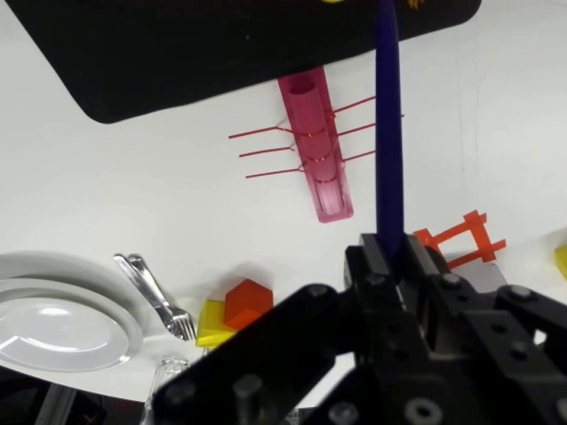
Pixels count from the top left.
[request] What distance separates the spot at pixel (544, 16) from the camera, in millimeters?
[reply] 343 mm.
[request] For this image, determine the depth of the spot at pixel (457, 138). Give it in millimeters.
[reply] 425 mm or so.
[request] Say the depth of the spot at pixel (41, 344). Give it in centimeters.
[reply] Its depth is about 63.3 cm.
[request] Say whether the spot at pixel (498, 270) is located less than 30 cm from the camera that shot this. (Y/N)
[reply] N
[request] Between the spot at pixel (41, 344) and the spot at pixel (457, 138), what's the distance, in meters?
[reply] That's roughly 0.650 m.
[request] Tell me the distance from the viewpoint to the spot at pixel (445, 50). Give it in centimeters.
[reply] 36.1 cm or so.
